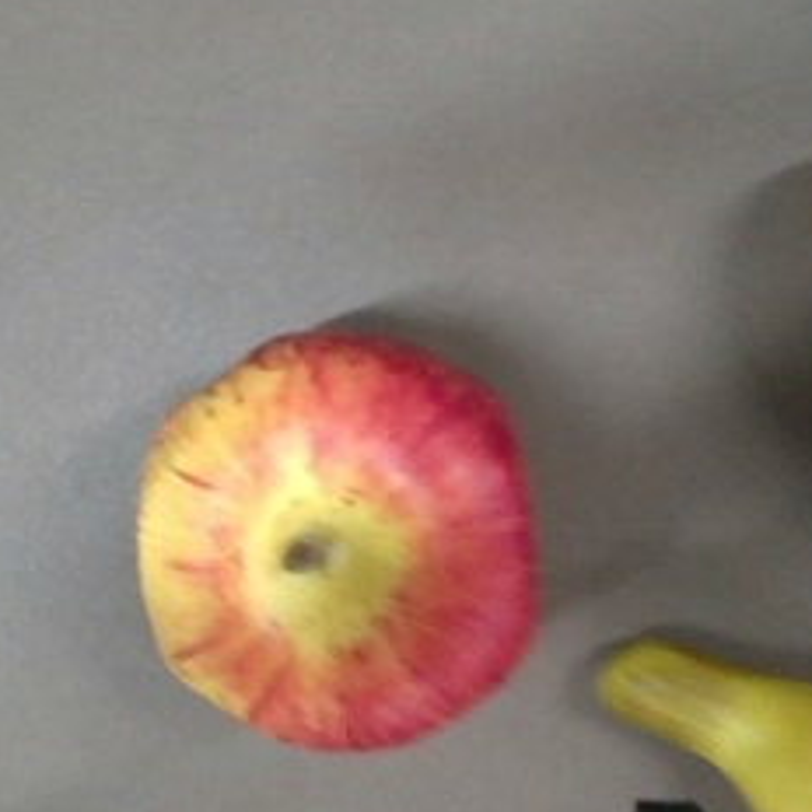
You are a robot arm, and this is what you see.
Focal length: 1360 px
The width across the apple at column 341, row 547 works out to 6 cm.
